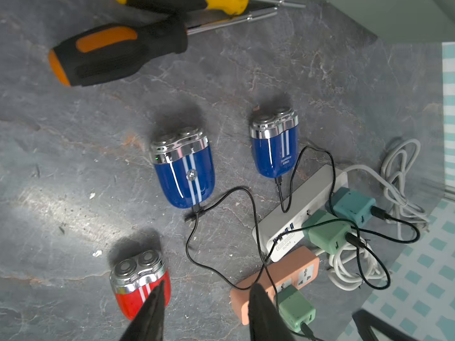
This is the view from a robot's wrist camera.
### How does the arm need to move the fingertips, in the gripper frame, to reach the blue shaver at (181, 150)? Tell me briefly.
Shift 2.0 centimeters to the left, 2.5 centimeters up and 11.4 centimeters forward.

### How far ahead of the fingertips is the white USB power strip, measured along the gripper's pointing direction? Tell me briefly.
I'd say 19.6 centimeters.

### Is the white USB power strip on the left or right of the gripper as seen in the photo? Tell me briefly.
Going by the photo, right.

